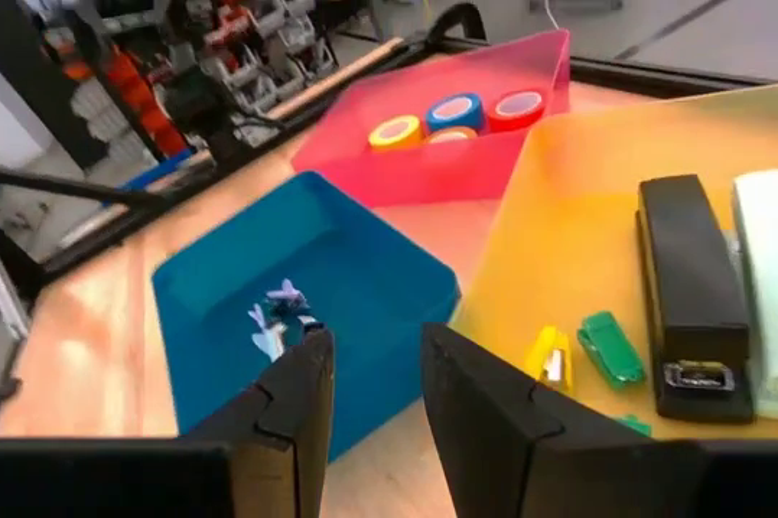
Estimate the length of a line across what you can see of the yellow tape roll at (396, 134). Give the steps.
Real size ≈ 6.3 cm
Edges: (369, 135), (421, 130)
Apparent size = √((421 − 369)² + (135 − 130)²) = 52 px
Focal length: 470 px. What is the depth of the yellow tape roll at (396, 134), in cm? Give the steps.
Depth = focal length × real size ÷ apparent size = 470 × 6.3 ÷ 52 = 56.9 cm
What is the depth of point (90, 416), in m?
0.432
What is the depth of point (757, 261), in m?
0.210
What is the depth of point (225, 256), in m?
0.464
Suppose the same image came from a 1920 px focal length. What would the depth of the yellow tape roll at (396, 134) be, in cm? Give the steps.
Depth = focal length × real size ÷ apparent size = 1920 × 6.3 ÷ 52 = 232.6 cm
